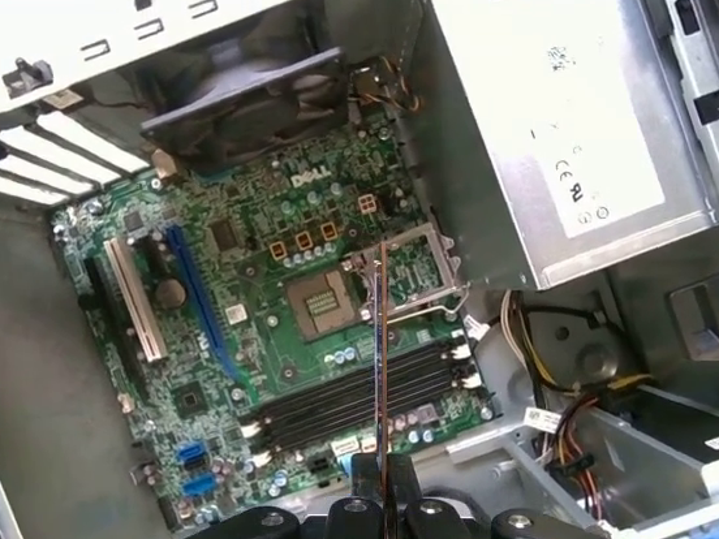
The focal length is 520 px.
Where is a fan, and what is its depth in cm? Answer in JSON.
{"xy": [248, 90], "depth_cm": 21.0}
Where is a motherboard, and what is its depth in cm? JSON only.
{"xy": [224, 285], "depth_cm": 35.5}
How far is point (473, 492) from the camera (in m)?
0.372
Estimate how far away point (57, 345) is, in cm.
32.2
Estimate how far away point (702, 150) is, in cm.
20.3
